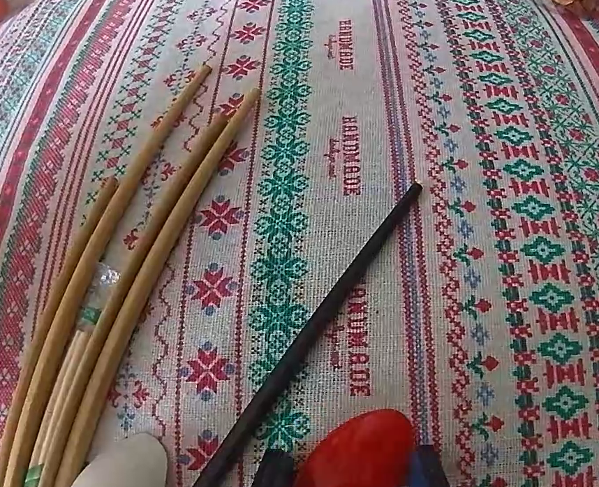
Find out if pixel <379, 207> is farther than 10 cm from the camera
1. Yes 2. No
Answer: 1
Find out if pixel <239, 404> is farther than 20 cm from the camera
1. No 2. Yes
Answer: 1
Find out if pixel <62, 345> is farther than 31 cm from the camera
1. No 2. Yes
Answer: 1
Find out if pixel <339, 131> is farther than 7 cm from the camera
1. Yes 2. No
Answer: 1
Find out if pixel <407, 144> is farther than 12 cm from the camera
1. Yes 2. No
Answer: 1
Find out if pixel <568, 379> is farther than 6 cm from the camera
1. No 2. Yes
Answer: 2
